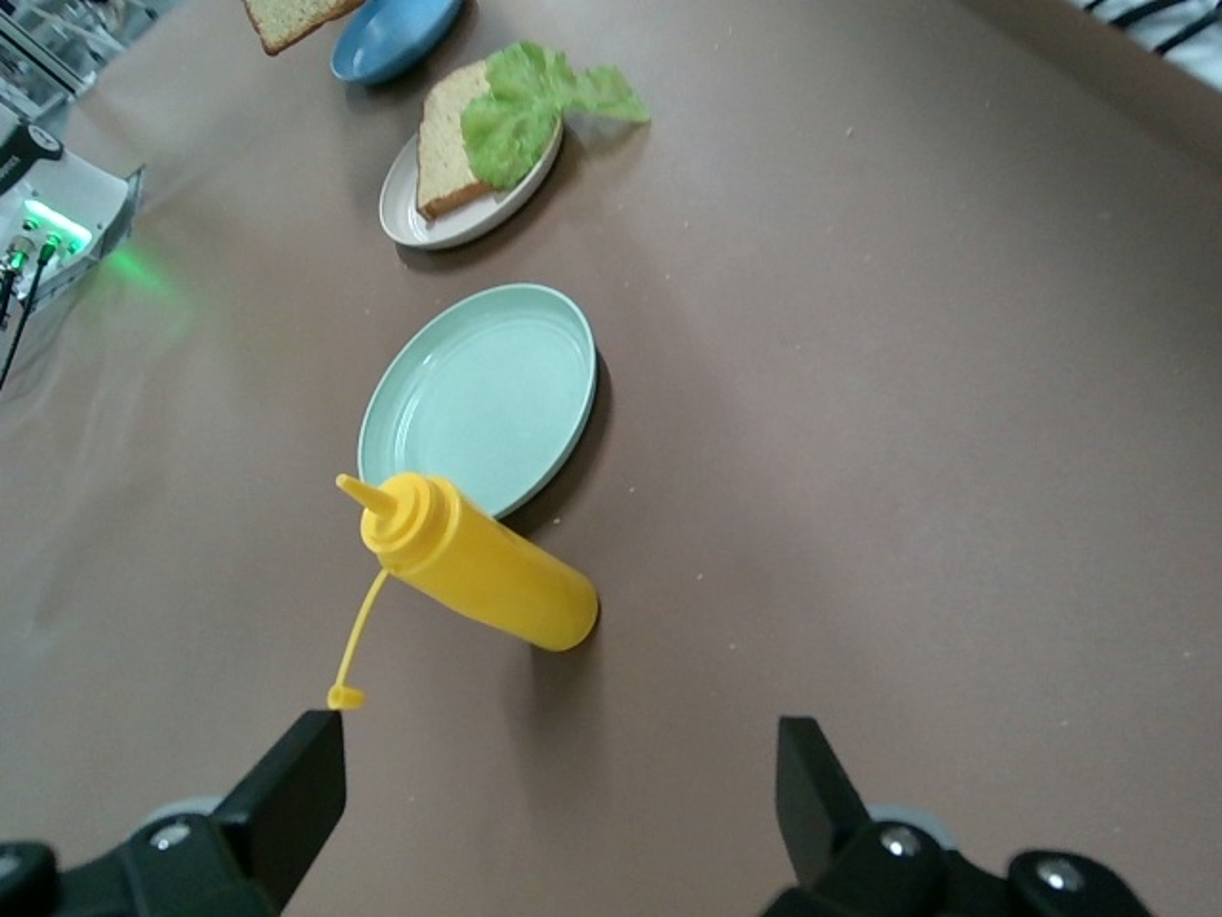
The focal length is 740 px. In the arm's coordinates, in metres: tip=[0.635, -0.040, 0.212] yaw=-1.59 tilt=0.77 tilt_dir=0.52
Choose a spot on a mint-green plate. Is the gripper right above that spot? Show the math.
Mint-green plate: at (482, 405)
Going straight down, the gripper lands at: (802, 805)
Gap right in the image ≈ -0.195 m
Gap up in the image ≈ 0.275 m
Image right, in the arm's axes = (cos(yaw), sin(yaw)) = (cos(-1.59), sin(-1.59)) = (-0.019, -1.000)
Image up, in the arm's axes = (-sin(yaw), cos(yaw)) = (1.000, -0.019)
Move = gap right × image right + gap up × image up = -0.195 × (-0.019, -1.000) + 0.275 × (1.000, -0.019) = (0.279, 0.190) m
Goal = tip + move = (0.635, -0.040) + (0.279, 0.190) = (0.914, 0.150) m
Length of the move = √(0.279² + 0.190²) = 0.338 m
Lined up (within 0.02 m)? 0.338 ≥ 0.02, so no
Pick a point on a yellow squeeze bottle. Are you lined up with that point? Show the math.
Yellow squeeze bottle: at (434, 543)
Going straight down, the gripper lands at: (802, 805)
Gap right in the image ≈ -0.111 m
Gap up in the image ≈ 0.098 m
Image right, in the arm's axes = (cos(yaw), sin(yaw)) = (cos(-1.59), sin(-1.59)) = (-0.019, -1.000)
Image up, in the arm's axes = (-sin(yaw), cos(yaw)) = (1.000, -0.019)
Move = gap right × image right + gap up × image up = -0.111 × (-0.019, -1.000) + 0.098 × (1.000, -0.019) = (0.100, 0.109) m
Goal = tip + move = (0.635, -0.040) + (0.100, 0.109) = (0.735, 0.069) m
Length of the move = √(0.100² + 0.109²) = 0.148 m
Lined up (within 0.02 m)? 0.148 ≥ 0.02, so no
